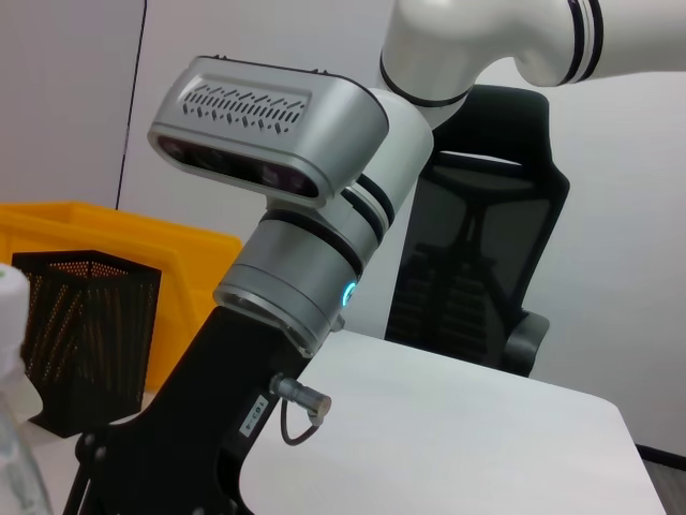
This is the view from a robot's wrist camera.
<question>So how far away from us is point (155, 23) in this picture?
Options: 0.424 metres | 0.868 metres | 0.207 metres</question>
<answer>0.868 metres</answer>
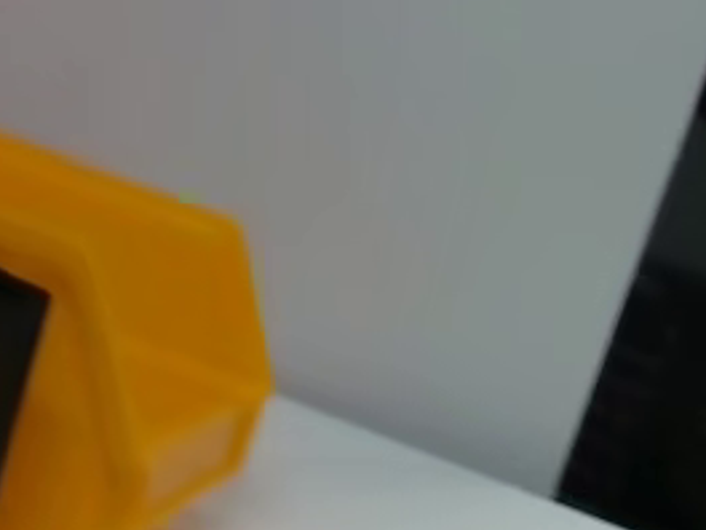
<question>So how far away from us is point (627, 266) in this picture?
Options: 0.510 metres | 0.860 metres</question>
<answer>0.860 metres</answer>
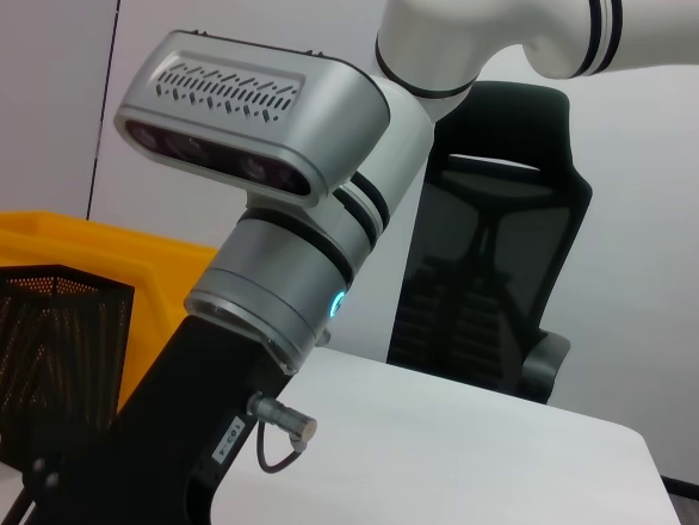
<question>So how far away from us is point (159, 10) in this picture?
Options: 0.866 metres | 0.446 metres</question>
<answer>0.866 metres</answer>
